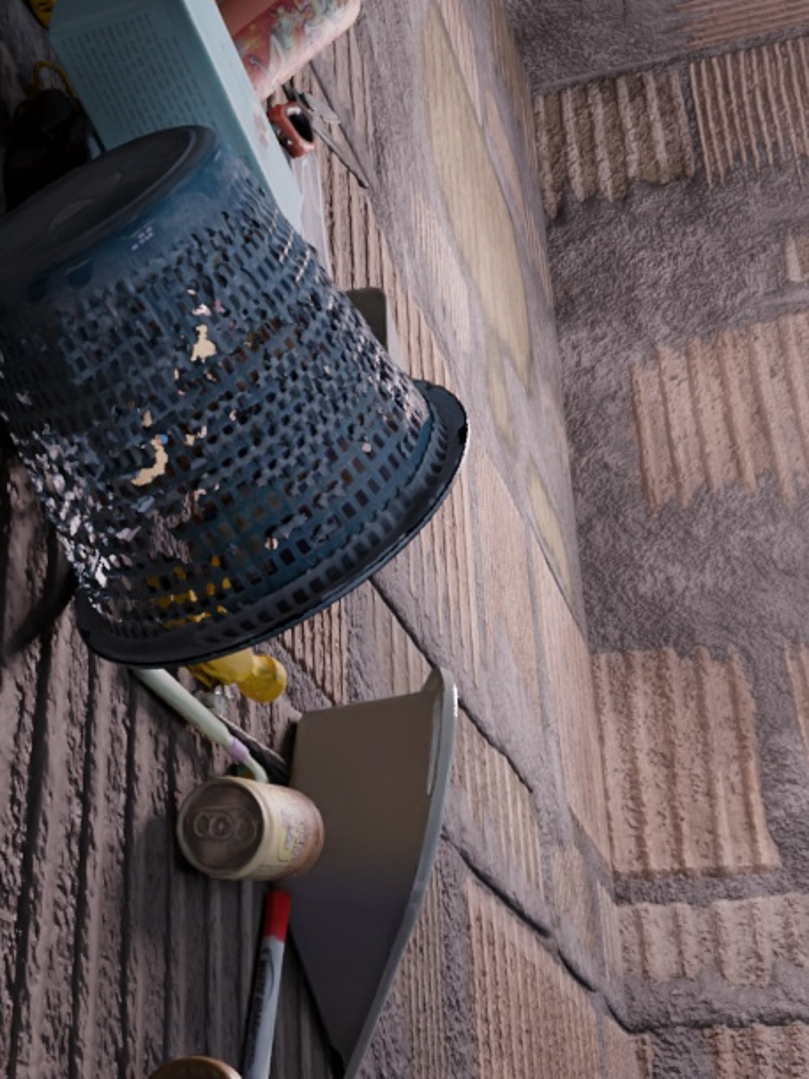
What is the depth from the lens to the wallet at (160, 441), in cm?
95.3
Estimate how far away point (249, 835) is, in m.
0.946
